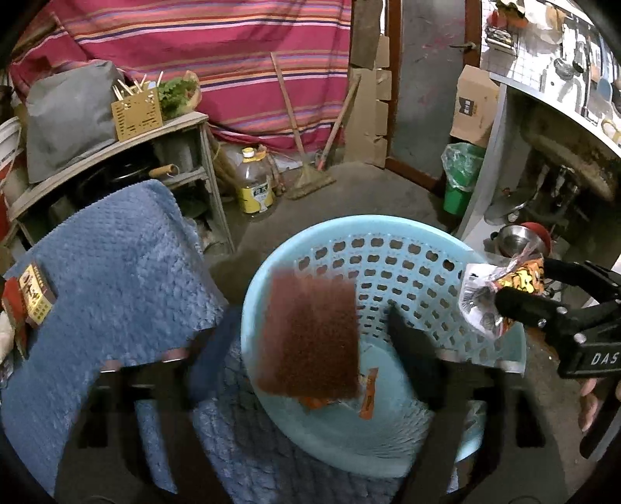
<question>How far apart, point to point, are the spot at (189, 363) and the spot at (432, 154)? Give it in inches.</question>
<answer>~60.3 inches</answer>
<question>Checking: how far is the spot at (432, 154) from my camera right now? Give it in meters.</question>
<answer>~1.239 meters</answer>
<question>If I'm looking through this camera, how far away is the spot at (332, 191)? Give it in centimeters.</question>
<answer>~131.5 centimeters</answer>
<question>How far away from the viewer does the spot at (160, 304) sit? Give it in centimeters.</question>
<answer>~16.9 centimeters</answer>
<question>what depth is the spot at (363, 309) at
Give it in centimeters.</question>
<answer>~34.2 centimeters</answer>
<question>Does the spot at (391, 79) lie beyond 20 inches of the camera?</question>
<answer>yes</answer>
